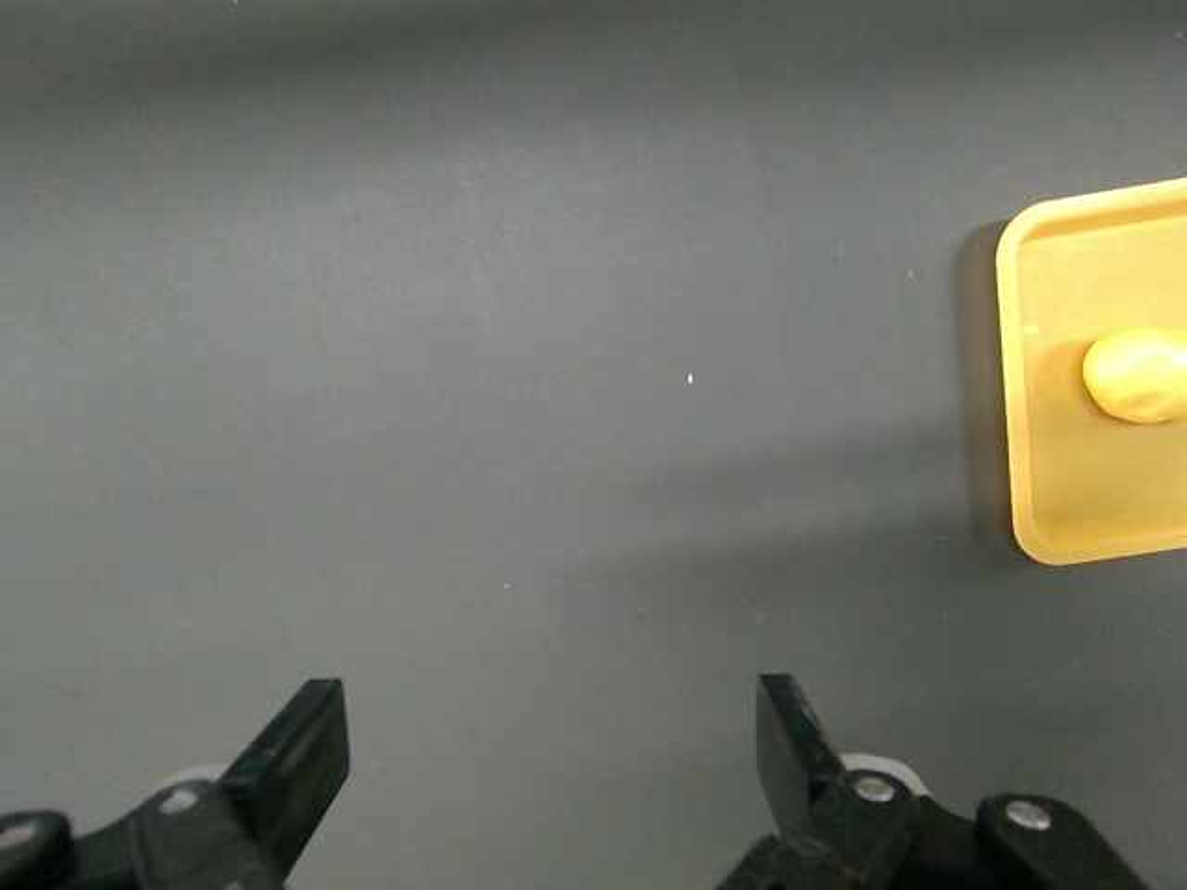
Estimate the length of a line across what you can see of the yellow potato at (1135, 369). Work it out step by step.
True span ~ 6.5 cm
Edge pixels: (1135, 329), (1135, 421)
Apparent span = 421 - 329 = 92 px
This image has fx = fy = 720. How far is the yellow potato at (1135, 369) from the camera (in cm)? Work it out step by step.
Depth = focal length * true span / apparent span = 720 * 6.5 / 92 = 50.9 cm
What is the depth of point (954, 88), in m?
0.50
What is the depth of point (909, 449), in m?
0.55
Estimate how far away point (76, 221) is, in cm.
53.5
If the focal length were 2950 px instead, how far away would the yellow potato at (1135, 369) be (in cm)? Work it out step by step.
Depth = focal length * true span / apparent span = 2950 * 6.5 / 92 = 208.4 cm
